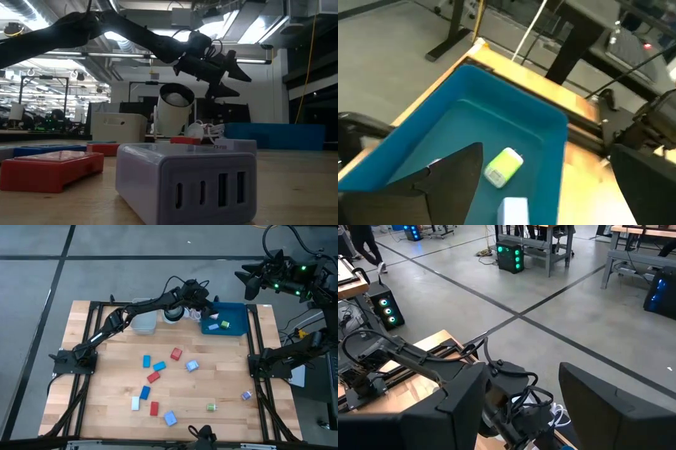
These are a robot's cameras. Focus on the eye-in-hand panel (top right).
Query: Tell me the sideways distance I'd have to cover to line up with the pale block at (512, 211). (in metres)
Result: 0.027 metres left
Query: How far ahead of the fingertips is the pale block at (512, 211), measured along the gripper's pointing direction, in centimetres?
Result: 8.2 centimetres
